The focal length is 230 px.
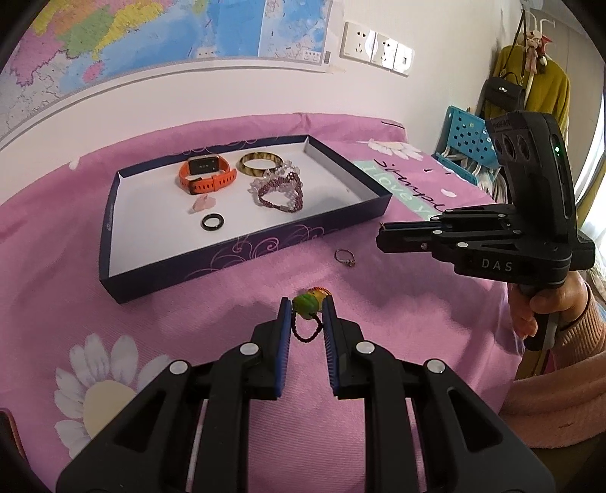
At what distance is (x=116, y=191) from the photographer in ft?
0.672

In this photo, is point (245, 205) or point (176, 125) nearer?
point (245, 205)

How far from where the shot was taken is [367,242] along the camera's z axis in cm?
23.4

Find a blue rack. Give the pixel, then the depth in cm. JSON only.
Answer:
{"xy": [468, 146], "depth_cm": 66.7}

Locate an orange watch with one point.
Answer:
(206, 175)

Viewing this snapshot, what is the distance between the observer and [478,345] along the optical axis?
155 millimetres

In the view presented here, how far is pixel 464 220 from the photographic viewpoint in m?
0.158

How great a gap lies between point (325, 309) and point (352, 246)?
0.415 ft

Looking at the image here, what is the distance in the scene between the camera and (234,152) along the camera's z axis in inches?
11.91

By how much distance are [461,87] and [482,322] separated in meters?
0.953

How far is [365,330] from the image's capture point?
0.164 metres

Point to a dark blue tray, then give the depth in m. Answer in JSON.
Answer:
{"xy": [242, 252], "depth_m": 0.183}

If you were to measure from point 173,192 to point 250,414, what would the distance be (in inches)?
9.64

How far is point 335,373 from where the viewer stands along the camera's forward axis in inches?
2.86

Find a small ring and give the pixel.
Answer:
(345, 258)

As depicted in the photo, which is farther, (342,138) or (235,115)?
(342,138)

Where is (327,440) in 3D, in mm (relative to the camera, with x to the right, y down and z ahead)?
(14, 117, 103)

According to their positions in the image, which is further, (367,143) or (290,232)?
(367,143)

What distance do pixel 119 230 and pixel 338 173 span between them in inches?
11.26

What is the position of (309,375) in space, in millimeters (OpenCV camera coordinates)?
(3, 85, 134)

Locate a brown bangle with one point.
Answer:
[260, 163]

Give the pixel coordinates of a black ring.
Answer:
[212, 221]

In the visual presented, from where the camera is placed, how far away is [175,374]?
0.060m
